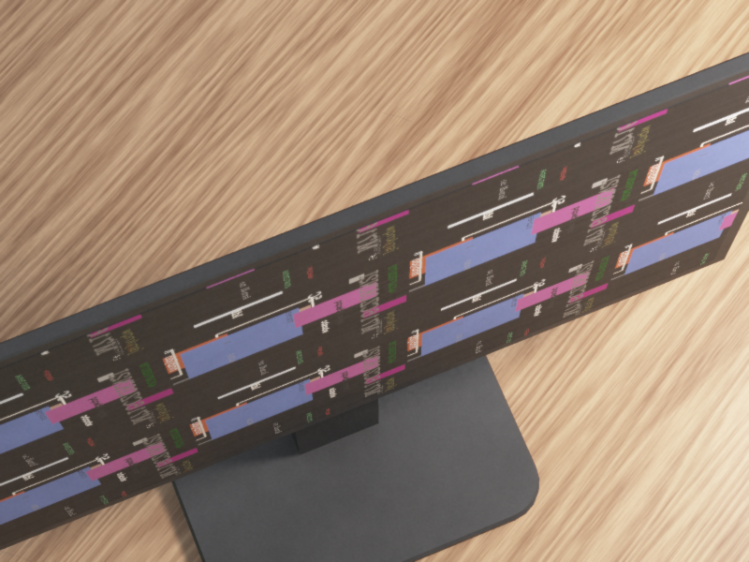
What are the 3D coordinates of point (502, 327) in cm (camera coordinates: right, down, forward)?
(7.3, 2.7, 108.8)

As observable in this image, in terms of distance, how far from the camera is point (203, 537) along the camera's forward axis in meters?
1.201

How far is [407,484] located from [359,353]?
21.3cm

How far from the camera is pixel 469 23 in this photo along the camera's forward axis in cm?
132.5

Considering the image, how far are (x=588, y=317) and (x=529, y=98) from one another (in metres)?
0.162

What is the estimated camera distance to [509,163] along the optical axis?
0.840 meters

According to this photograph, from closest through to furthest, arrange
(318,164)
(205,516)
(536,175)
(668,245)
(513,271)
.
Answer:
(536,175), (513,271), (668,245), (205,516), (318,164)

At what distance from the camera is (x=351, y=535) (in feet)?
3.939

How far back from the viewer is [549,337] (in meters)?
1.251

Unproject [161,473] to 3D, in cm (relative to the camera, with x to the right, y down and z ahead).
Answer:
(-12.2, 11.0, 108.3)

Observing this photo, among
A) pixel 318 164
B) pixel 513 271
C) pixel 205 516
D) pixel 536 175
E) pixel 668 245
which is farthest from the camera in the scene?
pixel 318 164

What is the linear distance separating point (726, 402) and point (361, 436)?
0.787 ft

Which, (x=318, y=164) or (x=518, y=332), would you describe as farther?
(x=318, y=164)

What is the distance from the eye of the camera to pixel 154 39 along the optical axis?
4.340ft

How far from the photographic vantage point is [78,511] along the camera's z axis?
42.82 inches

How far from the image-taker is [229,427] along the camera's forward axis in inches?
41.42

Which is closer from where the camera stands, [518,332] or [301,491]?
[518,332]

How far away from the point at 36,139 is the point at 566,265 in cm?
44.3

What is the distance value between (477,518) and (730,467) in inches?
6.62

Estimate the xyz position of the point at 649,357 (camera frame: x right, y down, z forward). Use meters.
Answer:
(0.181, 0.050, 1.247)

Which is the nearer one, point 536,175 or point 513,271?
point 536,175

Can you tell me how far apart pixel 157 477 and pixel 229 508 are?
0.128 metres

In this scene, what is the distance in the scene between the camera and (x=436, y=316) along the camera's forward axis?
39.89 inches
